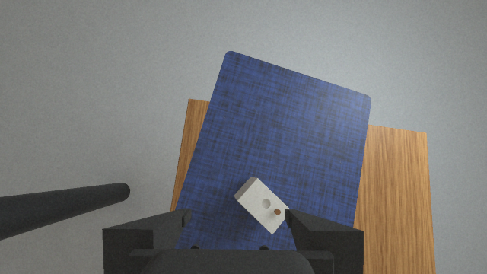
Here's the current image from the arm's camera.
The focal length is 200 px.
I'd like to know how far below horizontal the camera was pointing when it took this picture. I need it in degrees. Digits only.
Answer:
78
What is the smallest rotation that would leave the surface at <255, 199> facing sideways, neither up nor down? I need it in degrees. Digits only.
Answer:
90
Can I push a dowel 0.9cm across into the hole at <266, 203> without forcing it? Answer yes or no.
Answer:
Yes.
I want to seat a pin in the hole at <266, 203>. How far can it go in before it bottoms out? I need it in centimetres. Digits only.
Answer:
0.4
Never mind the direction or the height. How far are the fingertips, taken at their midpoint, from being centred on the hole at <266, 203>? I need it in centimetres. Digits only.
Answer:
6.0
